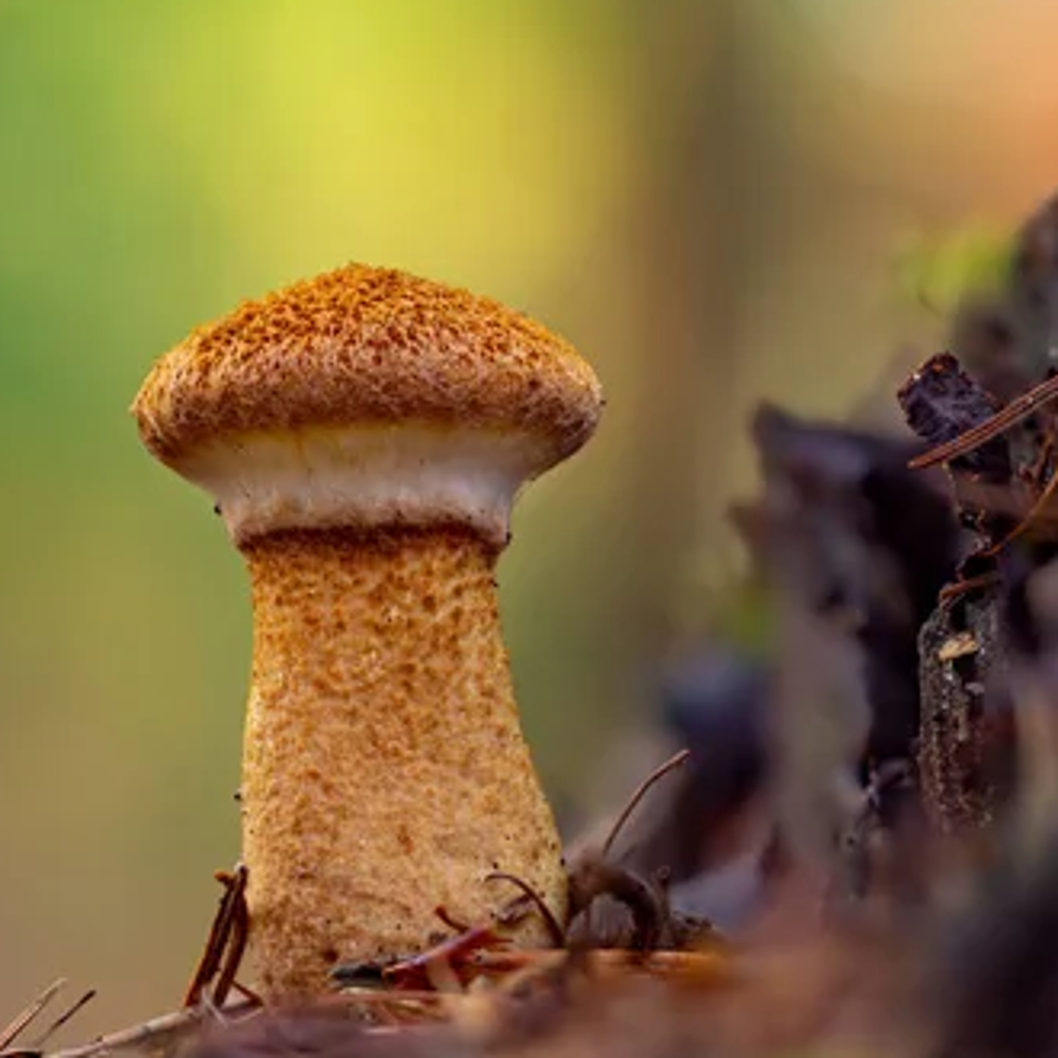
### Based on this photo, what's the distance between the small stick @ (117, 1043) and the mushroom @ (376, 597)?
They're about 4.7cm apart.

### How wide must the gripper open to fit around the mushroom stem @ (383, 748)?
About 2.6cm across.

### How long is the brown mushroom cap @ (367, 405), measured along its longest visible side?
4.1cm or so.

### How far does the mushroom @ (376, 597) extend at its longest?
6.2cm, roughly.

### Need depth of the mushroom @ (376, 597) from the camera.
I'd estimate 21.8cm.

### How long is the mushroom stem @ (383, 748) at its longest point?
About 3.9cm.

### Depth to the mushroom stem @ (383, 748), please.
Close to 21.6cm.

### Please give distance of the mushroom stem @ (383, 748) from the brown mushroom cap @ (367, 405).
About 3.2cm apart.

